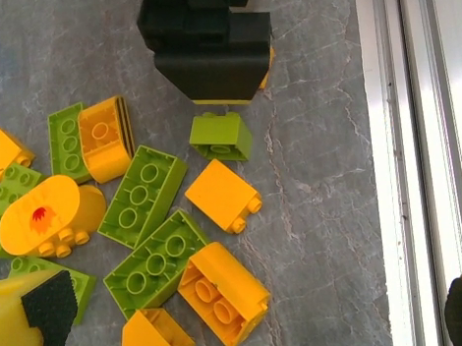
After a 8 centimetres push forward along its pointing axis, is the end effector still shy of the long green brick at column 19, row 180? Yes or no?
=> Yes
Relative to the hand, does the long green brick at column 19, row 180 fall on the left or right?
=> I'm going with left.
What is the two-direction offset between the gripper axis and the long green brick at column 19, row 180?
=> Move the gripper 17.6 centimetres to the left and 7.2 centimetres down.
